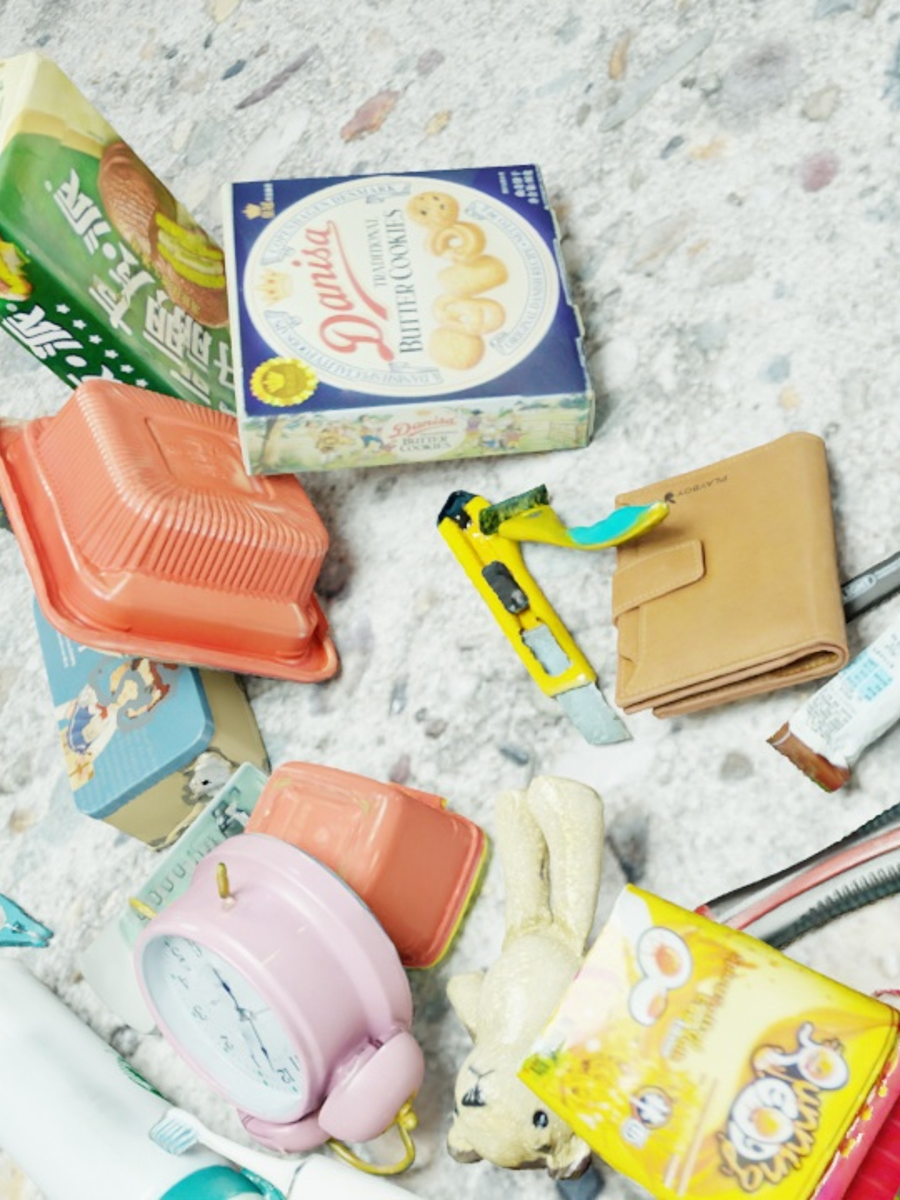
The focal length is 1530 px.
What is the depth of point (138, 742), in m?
0.797
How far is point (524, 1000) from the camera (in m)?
0.583
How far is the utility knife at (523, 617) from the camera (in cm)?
75.7
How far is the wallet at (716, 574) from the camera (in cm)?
69.3
